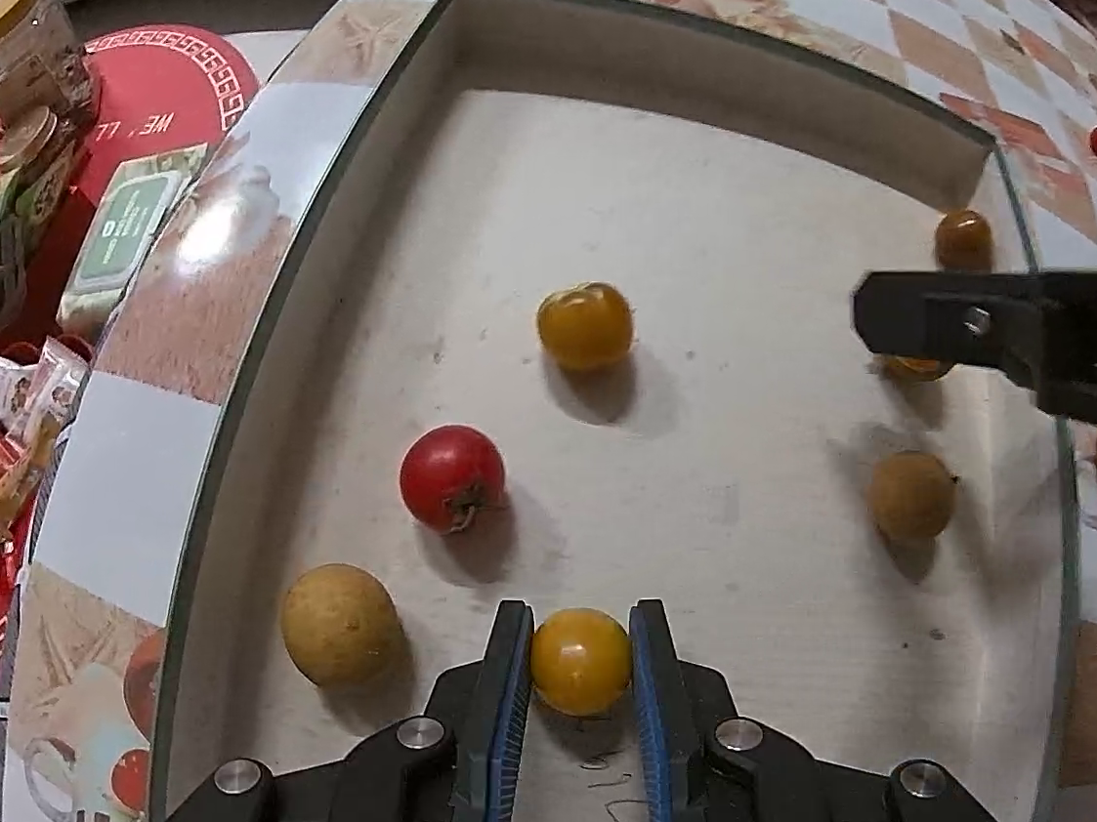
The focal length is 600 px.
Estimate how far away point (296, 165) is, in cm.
16.5
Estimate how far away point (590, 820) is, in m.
0.122
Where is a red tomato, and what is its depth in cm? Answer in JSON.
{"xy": [451, 474], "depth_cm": 11.9}
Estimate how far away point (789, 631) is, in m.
0.139
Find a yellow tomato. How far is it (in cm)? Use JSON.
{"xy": [582, 662], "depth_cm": 10.8}
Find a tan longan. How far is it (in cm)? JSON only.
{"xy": [339, 625], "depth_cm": 10.7}
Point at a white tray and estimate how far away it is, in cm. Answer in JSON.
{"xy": [479, 50], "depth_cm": 17.8}
